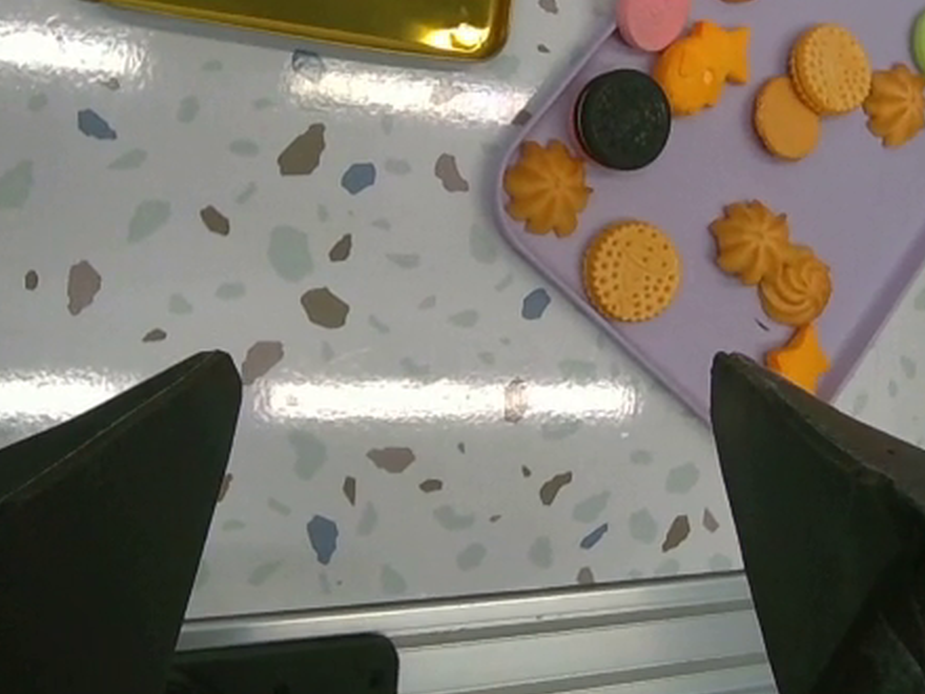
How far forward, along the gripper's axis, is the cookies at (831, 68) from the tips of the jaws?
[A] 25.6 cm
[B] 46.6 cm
A
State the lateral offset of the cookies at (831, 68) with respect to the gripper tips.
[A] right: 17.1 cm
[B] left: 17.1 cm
A
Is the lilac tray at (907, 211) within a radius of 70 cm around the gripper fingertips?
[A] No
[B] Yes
B
